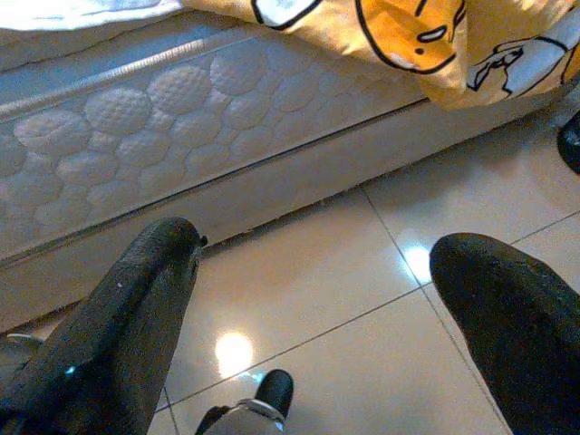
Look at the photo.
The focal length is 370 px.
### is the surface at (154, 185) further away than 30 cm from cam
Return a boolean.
true

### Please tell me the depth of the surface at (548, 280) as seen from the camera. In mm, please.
approx. 70 mm

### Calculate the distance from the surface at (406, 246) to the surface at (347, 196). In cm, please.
approx. 16.8 cm

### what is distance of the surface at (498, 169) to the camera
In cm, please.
approx. 86.4 cm

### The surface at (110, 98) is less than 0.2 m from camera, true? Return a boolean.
false

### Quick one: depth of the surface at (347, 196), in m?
approx. 0.830 m

